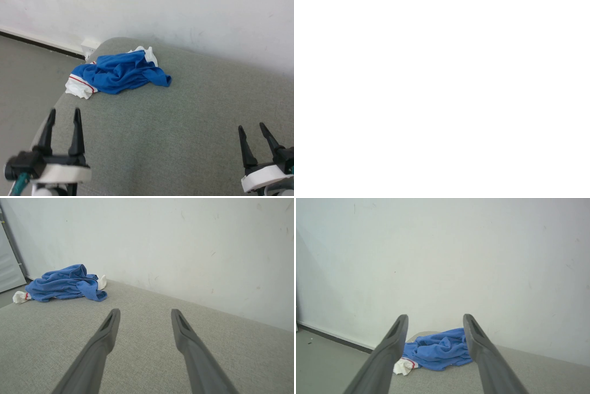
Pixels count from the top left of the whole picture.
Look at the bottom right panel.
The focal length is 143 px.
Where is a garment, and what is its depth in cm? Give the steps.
Location: (437, 349)
Opposite edges: (432, 335), (440, 371)
Size in pixels = sqrt((440 - 432)**2 + (371 - 335)**2) = 37 px
Physical size ~ 9.4 cm
Distance = focal length * physical size / size in pixels = 143 * 9.4 / 37 = 36.3 cm
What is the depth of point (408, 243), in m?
0.702
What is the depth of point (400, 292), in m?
0.785
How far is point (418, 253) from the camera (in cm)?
69.8
